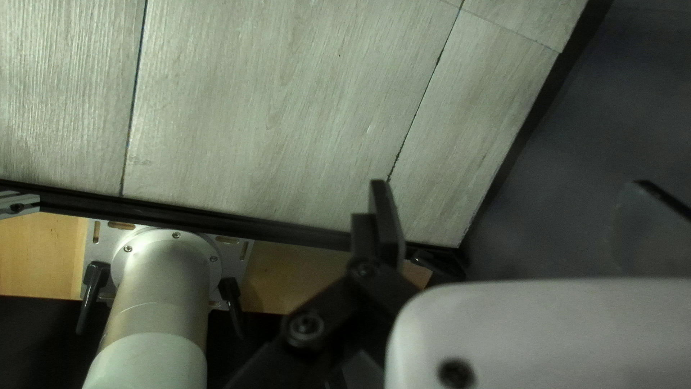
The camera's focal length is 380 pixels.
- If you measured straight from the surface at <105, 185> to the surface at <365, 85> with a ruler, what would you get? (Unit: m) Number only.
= 0.303
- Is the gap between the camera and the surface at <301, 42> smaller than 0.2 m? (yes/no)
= No
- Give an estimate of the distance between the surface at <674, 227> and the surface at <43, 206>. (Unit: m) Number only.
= 0.487
